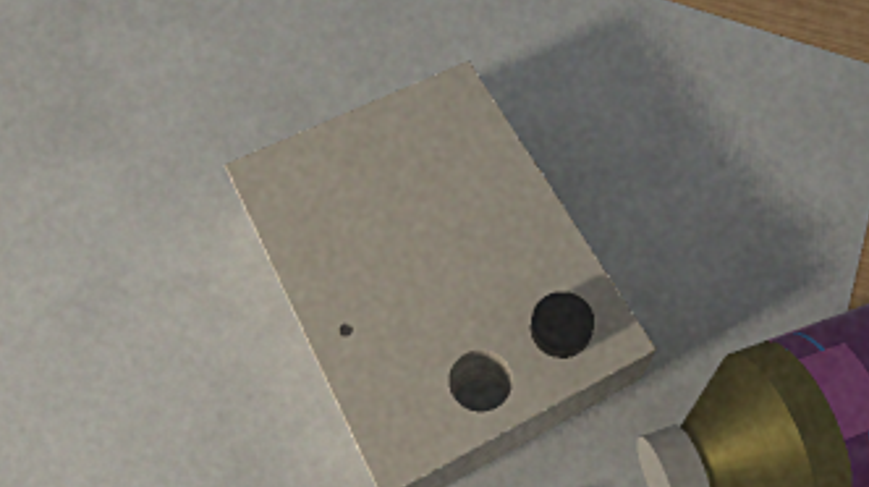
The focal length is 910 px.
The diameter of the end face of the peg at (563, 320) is 23 mm.
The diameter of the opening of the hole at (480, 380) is 23 mm.
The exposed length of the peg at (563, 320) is 8 mm.
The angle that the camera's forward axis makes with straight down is 25 degrees.
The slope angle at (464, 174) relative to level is 0 degrees.
